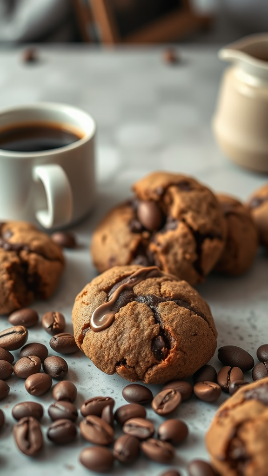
Operator: Jaw opening for the chocolate cookie seen at column 144, row 325, in cm? Return JSON.
Robot: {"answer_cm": 5.5}
Operator: Give an estimate of the overall length of the roasted coffee bean seen at column 157, row 450. [cm] Return JSON.
Robot: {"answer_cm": 1.2}
Operator: How far into the scene is the roasted coffee bean seen at column 157, row 450, counting from the camera, in cm? Return JSON.
Robot: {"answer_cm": 27.7}
Operator: Say the depth of the chocolate cookie seen at column 144, row 325. [cm] Return JSON.
Robot: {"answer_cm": 30.2}
Operator: Measure the chocolate cookie seen at column 144, row 325 to the roasted coffee bean seen at column 157, row 450, straight line. [cm] Return JSON.
Robot: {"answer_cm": 4.8}
